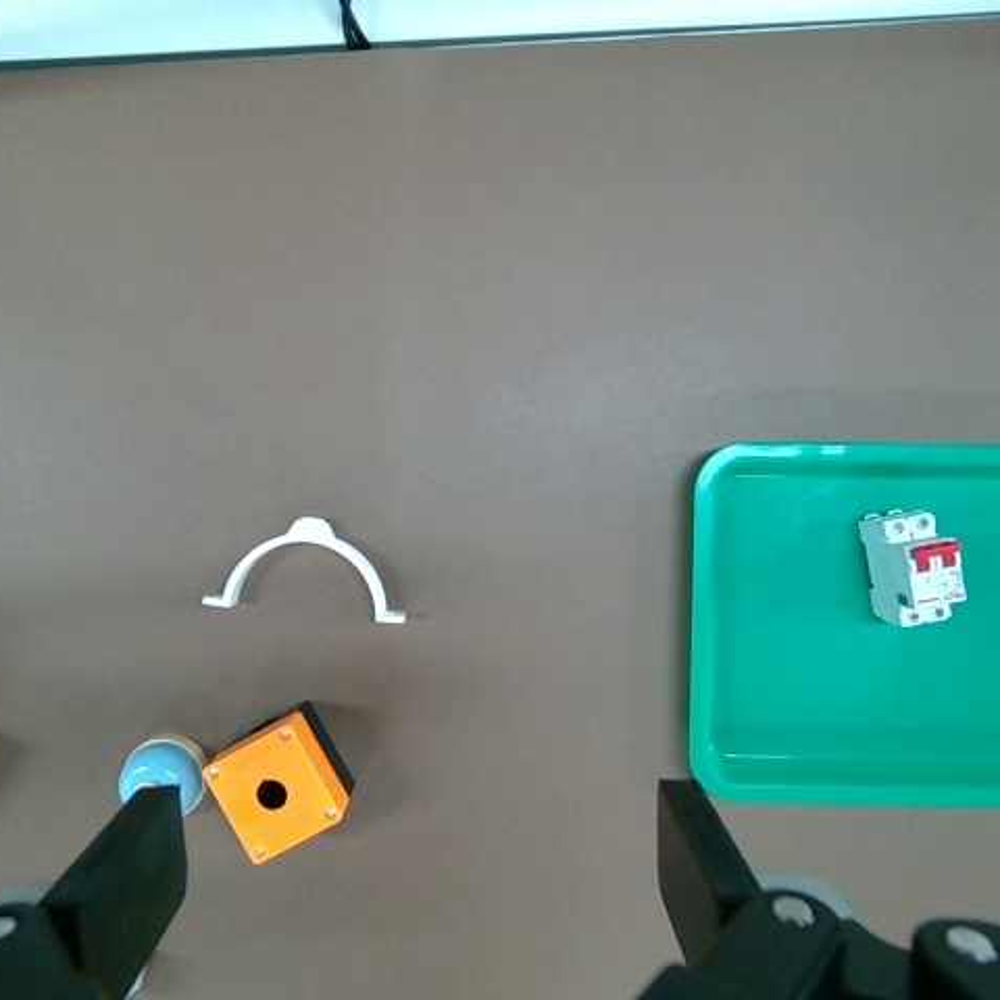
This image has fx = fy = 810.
Q: Looking at the image, how far left or right of the fingertips is the orange box @ (282,782)?
A: left: 0.118m
Q: Quick one: depth of the orange box @ (282,782)?
A: approximately 0.557m
